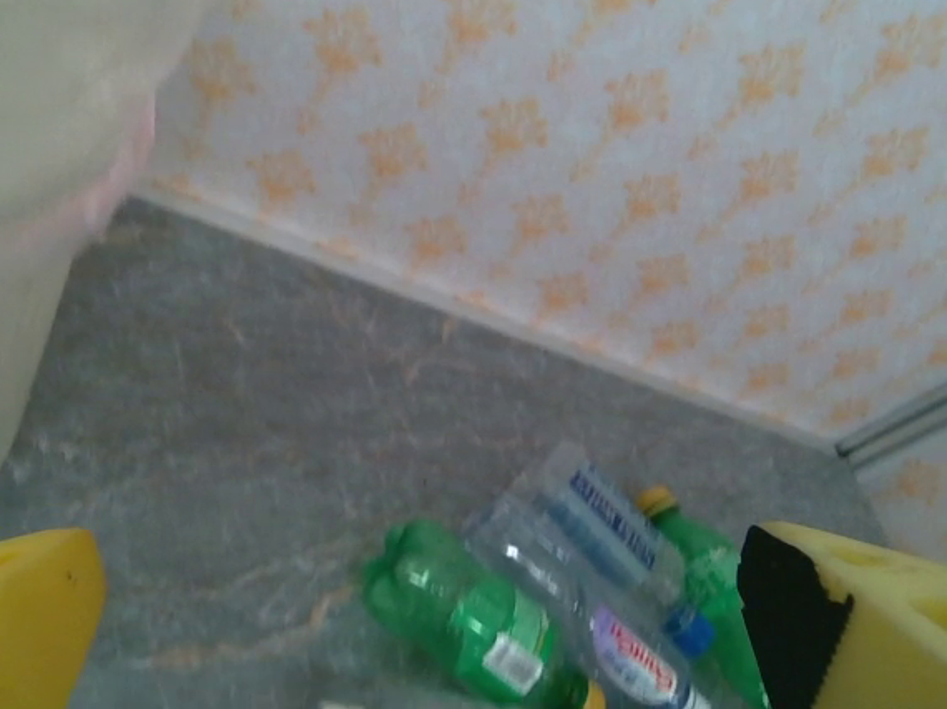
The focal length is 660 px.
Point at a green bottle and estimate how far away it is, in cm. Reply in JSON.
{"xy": [432, 595], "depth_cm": 34.4}
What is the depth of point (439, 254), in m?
0.59
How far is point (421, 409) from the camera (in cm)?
49.6
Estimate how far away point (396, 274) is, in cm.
59.3
